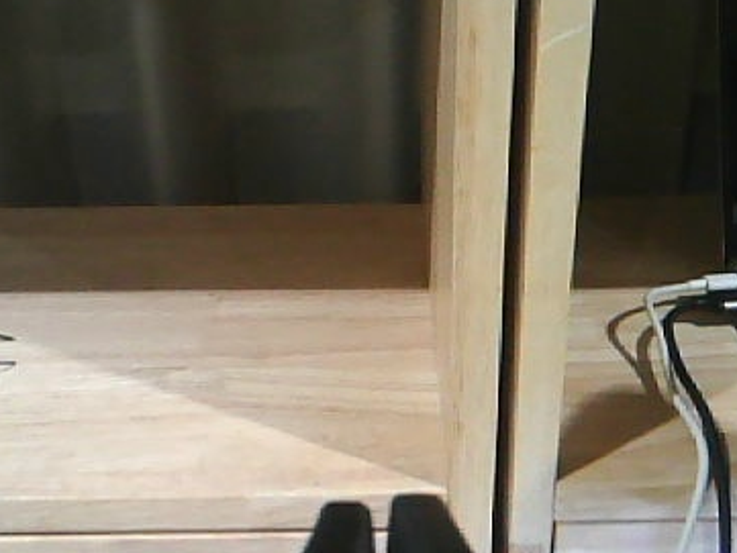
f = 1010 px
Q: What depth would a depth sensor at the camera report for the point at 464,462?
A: Approximately 367 millimetres.
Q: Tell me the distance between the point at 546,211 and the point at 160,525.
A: ~187 millimetres
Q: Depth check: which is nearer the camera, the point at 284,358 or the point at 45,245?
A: It looks like the point at 284,358 is nearer.
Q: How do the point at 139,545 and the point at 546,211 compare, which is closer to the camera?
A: The closer one is the point at 546,211.
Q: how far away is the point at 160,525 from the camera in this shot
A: Around 384 millimetres.
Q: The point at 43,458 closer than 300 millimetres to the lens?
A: no
